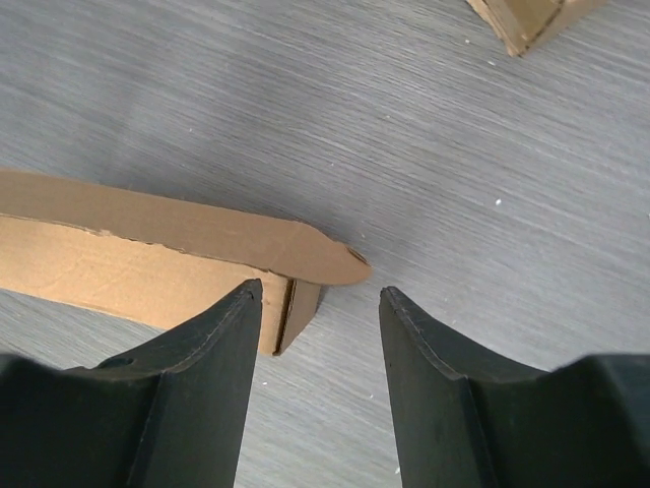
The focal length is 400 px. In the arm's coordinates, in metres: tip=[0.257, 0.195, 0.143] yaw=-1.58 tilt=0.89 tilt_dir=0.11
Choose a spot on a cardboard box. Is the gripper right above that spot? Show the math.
Cardboard box: at (149, 259)
Spot straight below the gripper: (349, 271)
Error right in the image ~ -0.083 m
Error up in the image ~ 0.010 m
Image right, in the arm's axes = (cos(yaw), sin(yaw)) = (cos(-1.58), sin(-1.58)) = (-0.009, -1.000)
Image up, in the arm's axes = (-sin(yaw), cos(yaw)) = (1.000, -0.009)
Move = error right * image right + error up * image up = -0.083 * (-0.009, -1.000) + 0.010 * (1.000, -0.009) = (0.011, 0.083) m
Target = tip + move = (0.257, 0.195) + (0.011, 0.083) = (0.268, 0.278) m
Length of the move = sqrt(0.011**2 + 0.083**2) = 0.084 m
Lined up (within 0.02 m)? 0.084 >= 0.02, so no
